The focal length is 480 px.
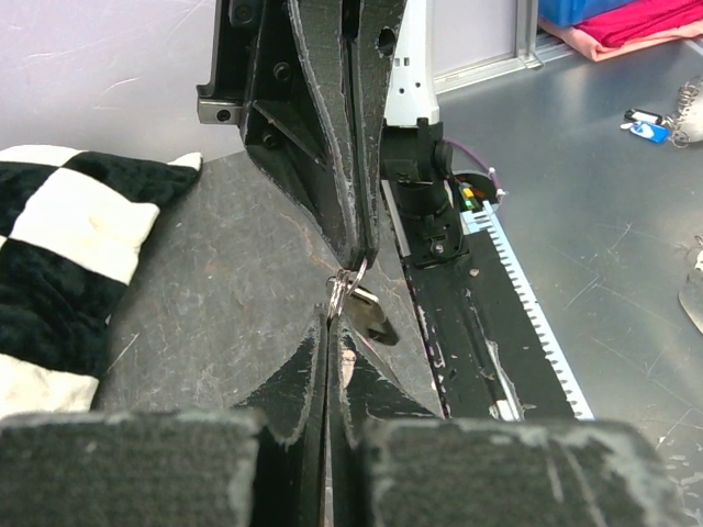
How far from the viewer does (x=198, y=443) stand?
0.033 m

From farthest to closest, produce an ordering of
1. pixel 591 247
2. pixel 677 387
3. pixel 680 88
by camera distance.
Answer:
pixel 680 88
pixel 591 247
pixel 677 387

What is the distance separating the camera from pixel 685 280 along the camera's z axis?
1.658 feet

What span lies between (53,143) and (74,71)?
0.497ft

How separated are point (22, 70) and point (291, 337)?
24.31 inches

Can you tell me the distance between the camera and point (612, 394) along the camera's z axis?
452mm

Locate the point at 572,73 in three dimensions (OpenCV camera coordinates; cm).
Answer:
(35.1, -30.3, 76.4)

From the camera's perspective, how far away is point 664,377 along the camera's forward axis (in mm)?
451

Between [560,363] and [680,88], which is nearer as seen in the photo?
[560,363]

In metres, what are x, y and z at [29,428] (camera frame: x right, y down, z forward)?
(-0.023, 0.012, 0.033)

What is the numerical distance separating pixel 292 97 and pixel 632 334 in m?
0.445

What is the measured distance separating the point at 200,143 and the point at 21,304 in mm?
448

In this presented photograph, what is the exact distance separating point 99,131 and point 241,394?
1.879 ft

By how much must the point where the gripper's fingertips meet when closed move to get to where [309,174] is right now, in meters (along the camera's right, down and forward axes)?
(-0.010, -0.055, 0.042)

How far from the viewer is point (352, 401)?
0.083 metres

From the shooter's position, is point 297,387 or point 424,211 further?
point 424,211

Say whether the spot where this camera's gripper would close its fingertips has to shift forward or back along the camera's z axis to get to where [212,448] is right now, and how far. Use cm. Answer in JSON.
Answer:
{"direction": "back", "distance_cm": 11.7}

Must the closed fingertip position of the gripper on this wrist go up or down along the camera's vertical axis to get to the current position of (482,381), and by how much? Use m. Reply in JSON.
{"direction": "down", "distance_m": 0.102}

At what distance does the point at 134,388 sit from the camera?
1.907ft

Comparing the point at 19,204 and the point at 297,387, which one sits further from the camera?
the point at 19,204

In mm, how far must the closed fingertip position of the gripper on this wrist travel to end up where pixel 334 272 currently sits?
475

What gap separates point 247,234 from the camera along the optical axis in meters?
0.709

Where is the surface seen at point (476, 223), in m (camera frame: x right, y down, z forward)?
(0.160, -0.052, 0.618)

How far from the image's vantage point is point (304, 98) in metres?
0.186

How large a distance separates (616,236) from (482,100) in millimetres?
332

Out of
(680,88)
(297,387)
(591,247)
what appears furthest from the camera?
(680,88)

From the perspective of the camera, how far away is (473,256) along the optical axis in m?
0.587
